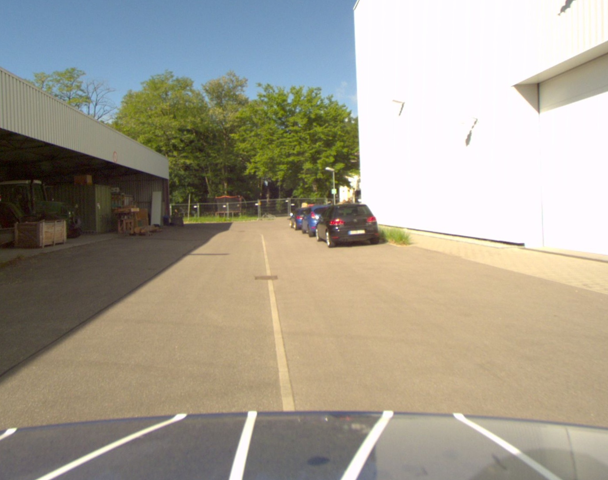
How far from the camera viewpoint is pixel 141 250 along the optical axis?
14610 mm

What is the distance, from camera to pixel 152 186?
32.0 metres

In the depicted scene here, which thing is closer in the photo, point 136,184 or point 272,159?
point 136,184

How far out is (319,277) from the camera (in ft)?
31.6

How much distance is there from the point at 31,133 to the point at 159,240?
8162mm

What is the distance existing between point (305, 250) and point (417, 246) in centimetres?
384

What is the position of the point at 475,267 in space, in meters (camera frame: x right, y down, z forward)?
(3.78, 0.59, 9.73)

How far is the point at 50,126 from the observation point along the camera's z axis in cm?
1301

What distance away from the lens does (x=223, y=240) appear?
1888 centimetres

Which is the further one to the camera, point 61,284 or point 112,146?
point 112,146

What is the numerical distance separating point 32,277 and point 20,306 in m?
3.18

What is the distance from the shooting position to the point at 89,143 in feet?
53.4

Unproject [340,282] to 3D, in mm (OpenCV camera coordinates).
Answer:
(706, 884, 8843)

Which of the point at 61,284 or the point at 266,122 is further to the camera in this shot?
the point at 266,122

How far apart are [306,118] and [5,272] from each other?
36.3 metres

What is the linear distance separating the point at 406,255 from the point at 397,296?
4.81 metres

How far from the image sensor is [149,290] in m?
7.80

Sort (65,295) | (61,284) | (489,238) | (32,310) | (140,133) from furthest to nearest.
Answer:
(140,133) > (489,238) > (61,284) > (65,295) > (32,310)

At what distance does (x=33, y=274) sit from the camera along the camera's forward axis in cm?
941

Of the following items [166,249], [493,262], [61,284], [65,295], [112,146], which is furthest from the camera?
[112,146]

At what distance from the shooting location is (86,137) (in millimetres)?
15931

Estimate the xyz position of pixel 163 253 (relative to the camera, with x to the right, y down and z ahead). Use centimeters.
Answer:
(-497, 47, 1357)

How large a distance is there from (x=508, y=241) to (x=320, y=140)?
1300 inches
